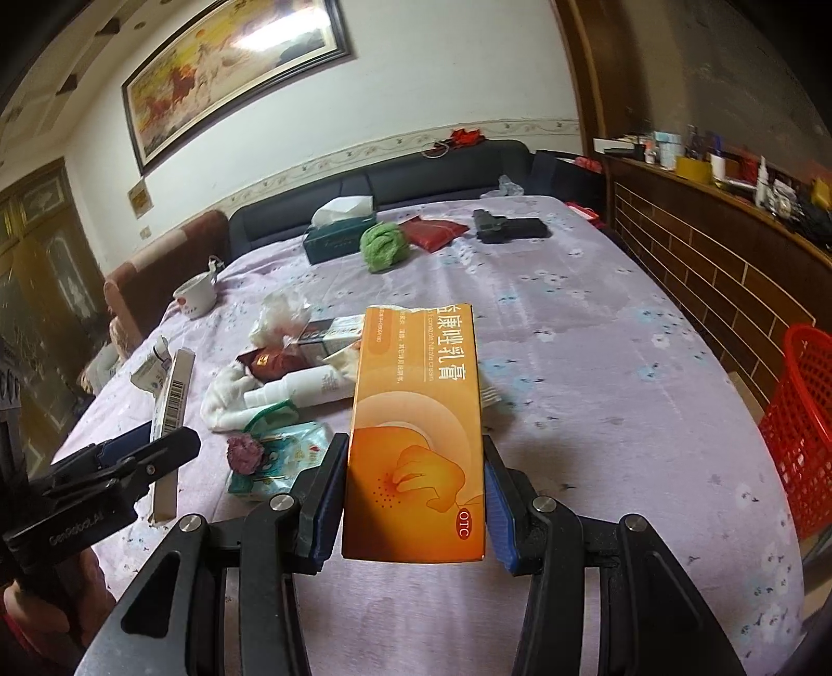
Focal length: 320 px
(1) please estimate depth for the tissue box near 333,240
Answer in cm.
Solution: 54.1
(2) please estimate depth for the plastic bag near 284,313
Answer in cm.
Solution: 28.2
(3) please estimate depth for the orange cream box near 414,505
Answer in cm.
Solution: 9.4
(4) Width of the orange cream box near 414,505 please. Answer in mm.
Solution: 44
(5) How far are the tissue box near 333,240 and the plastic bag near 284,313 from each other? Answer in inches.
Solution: 12.3
